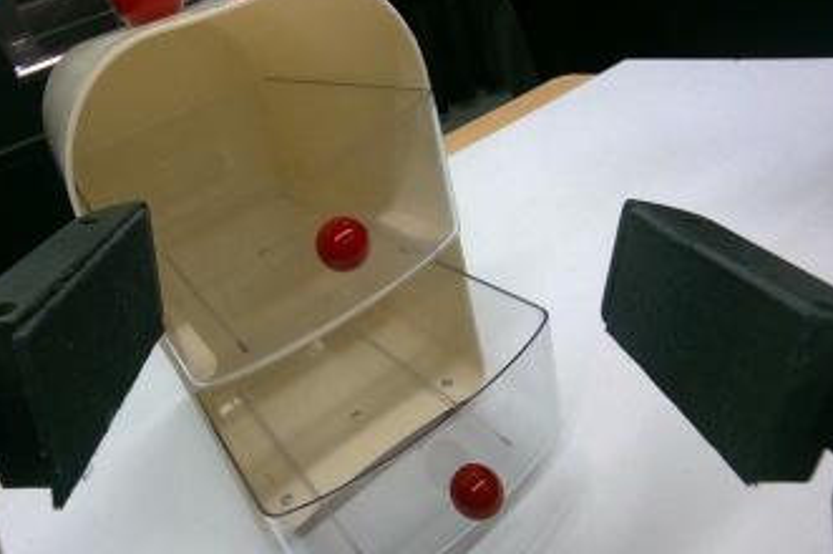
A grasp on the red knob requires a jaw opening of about 1.6cm.
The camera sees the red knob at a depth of 17.5cm.
